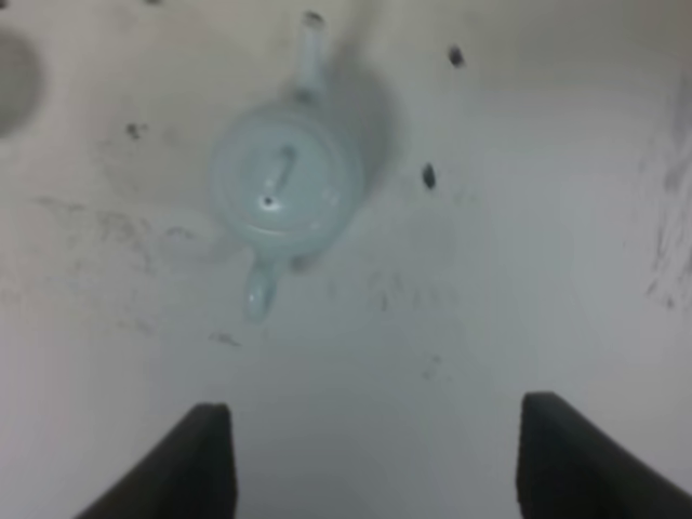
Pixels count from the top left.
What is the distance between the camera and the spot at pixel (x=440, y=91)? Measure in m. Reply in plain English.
Roughly 0.334 metres from the viewpoint.
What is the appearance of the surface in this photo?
Whitish, with dark spots and scuff marks
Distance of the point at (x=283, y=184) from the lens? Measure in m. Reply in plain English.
Maybe 0.266 metres.
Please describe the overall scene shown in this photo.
A pale, bluish, round object with a narrow projection on each of two opposite sides rests on a light, marked surface. Two dark gripper fingers enter from the bottom edge, and part of a round grey shape is visible at the left edge. Several small dark spots and smudges are scattered across the surface.
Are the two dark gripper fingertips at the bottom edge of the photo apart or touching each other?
Apart
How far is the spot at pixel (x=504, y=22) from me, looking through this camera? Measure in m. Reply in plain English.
That's 0.330 metres.
